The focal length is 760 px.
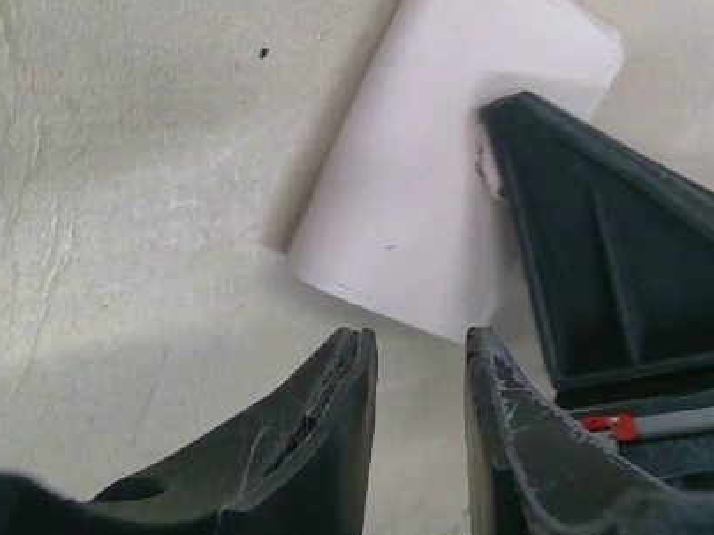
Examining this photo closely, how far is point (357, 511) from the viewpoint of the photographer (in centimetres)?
12.8

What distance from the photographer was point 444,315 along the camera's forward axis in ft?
0.792

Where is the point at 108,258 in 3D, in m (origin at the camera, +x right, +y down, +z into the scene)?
(-0.060, -0.003, 0.198)

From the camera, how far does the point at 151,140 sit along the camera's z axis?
19.1 centimetres

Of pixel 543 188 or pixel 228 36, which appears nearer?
pixel 228 36

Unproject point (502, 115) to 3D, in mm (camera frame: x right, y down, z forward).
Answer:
(43, -44, 216)

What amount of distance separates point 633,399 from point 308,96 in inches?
4.66

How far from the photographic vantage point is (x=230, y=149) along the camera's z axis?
0.200m

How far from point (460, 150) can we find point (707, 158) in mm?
125

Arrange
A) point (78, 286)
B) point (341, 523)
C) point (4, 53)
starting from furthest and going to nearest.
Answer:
point (78, 286) > point (4, 53) > point (341, 523)

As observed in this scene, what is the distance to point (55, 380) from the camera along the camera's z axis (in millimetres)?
204

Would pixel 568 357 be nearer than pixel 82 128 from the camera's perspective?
No

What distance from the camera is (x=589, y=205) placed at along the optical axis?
0.209 metres

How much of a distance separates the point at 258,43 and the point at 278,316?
0.257ft

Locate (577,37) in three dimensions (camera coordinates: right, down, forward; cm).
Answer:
(6.9, -7.2, 22.6)

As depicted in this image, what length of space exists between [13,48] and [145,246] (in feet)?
0.182

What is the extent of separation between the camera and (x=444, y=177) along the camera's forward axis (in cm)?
22.3

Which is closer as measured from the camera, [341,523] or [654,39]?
[341,523]

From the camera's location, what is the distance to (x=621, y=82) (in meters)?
0.250

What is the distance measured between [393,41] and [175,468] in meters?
0.151

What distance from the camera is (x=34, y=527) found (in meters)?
0.037

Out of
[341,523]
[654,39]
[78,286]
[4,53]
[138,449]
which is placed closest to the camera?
[341,523]

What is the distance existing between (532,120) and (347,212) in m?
0.059
